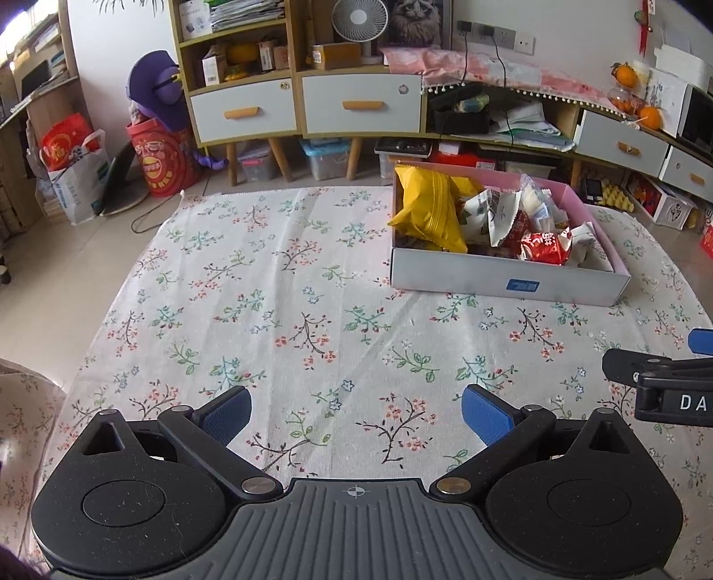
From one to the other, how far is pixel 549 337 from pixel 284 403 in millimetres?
231

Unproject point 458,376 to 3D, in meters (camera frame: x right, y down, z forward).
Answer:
(0.078, 0.052, 0.245)

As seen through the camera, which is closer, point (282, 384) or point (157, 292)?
point (282, 384)

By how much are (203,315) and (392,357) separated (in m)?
0.18

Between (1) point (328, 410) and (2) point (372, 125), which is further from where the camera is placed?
(2) point (372, 125)

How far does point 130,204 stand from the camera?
1.13 meters

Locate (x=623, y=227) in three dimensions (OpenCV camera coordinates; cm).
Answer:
(41.9, -12.8, 39.0)

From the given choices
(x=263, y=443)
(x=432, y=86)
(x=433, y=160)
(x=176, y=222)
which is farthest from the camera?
(x=433, y=160)

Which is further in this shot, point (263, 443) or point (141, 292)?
point (141, 292)

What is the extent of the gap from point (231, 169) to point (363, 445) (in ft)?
3.83

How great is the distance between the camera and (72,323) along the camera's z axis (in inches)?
29.11

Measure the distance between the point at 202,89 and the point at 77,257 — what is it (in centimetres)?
80.1

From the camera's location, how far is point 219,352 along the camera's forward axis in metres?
0.27

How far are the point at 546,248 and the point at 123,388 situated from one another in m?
0.41

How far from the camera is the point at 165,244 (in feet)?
1.25

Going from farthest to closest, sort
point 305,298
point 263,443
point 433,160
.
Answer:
point 433,160 > point 305,298 > point 263,443

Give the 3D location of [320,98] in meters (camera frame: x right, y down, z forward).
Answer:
(-0.114, -0.639, 0.867)

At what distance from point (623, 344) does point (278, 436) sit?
0.32m

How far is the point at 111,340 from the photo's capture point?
0.914 ft

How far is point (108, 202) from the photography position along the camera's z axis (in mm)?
1135

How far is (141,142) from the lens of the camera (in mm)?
972

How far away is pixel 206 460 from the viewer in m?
0.07

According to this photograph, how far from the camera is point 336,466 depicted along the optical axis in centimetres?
20.4
